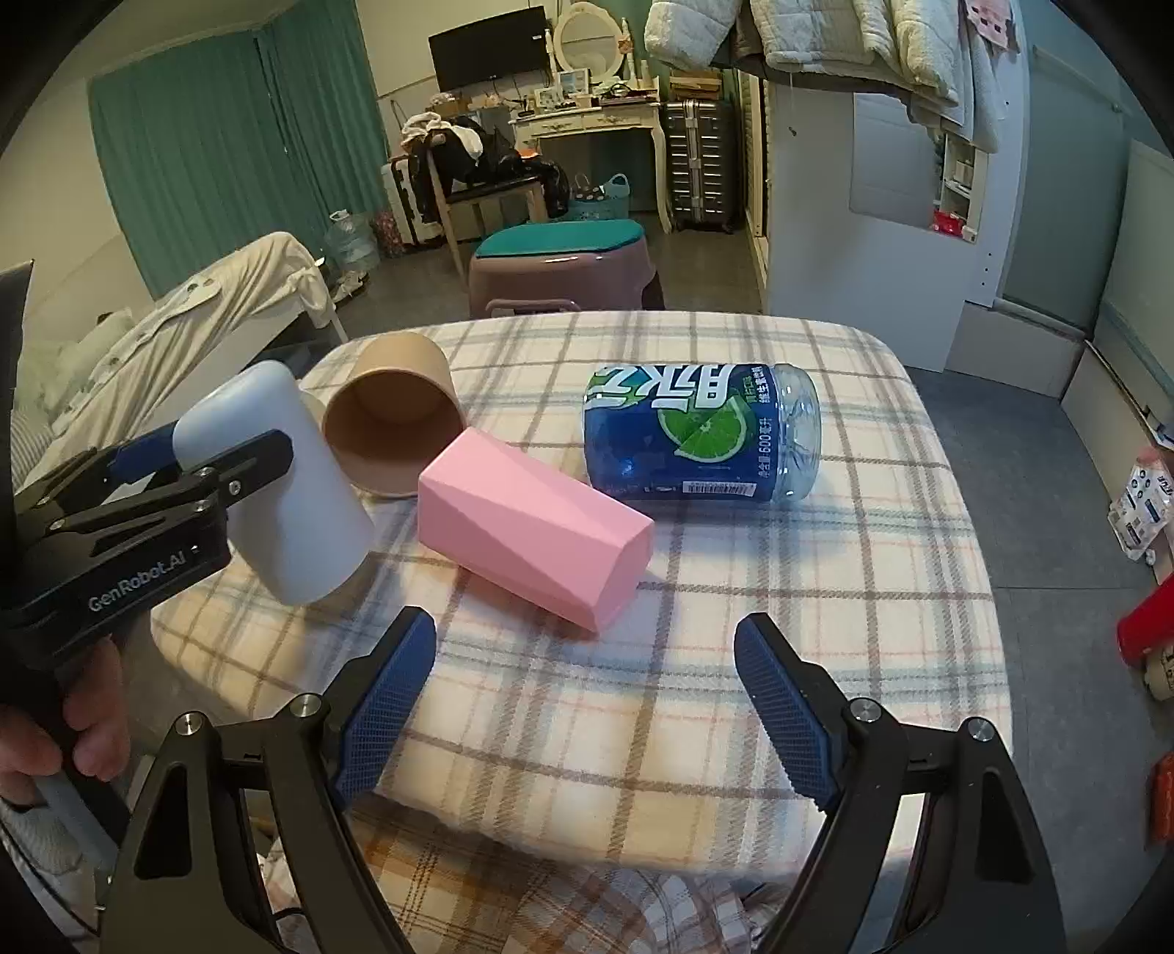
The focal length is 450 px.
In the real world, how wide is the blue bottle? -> 0.063 m
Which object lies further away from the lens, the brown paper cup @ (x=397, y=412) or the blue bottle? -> the brown paper cup
